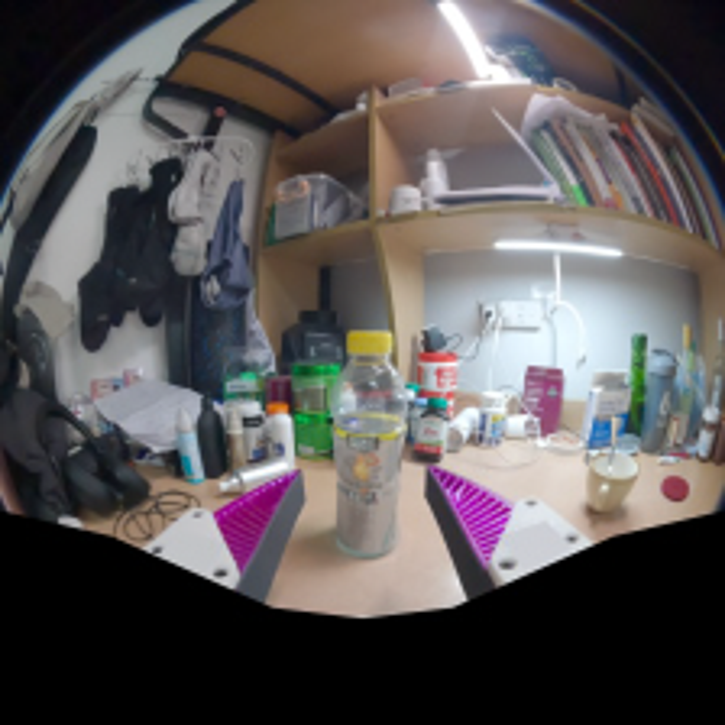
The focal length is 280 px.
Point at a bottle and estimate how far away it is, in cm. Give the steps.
Location: (370, 422)
Opposite edges: (334, 443), (402, 443)
Size in pixels = 402 - 334 = 68 px
True size ~ 5.9 cm
Distance from the camera = focal length * true size / size in pixels = 280 * 5.9 / 68 = 24.3 cm
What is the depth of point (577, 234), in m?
0.390
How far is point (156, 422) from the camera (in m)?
0.375
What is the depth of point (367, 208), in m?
0.664
